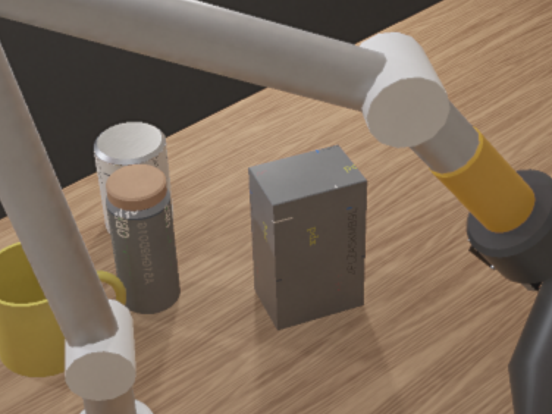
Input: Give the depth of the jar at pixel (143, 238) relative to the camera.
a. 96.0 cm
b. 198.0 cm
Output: a
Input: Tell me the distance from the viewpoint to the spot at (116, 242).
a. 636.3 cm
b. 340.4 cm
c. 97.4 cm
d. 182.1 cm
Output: c
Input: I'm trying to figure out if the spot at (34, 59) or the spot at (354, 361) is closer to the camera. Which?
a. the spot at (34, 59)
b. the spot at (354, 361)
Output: b
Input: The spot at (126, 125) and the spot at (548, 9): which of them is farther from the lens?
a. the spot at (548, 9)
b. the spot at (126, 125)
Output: a
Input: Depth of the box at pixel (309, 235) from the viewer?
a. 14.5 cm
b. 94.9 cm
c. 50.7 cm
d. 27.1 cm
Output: b
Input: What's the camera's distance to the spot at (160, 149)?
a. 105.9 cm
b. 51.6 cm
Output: a
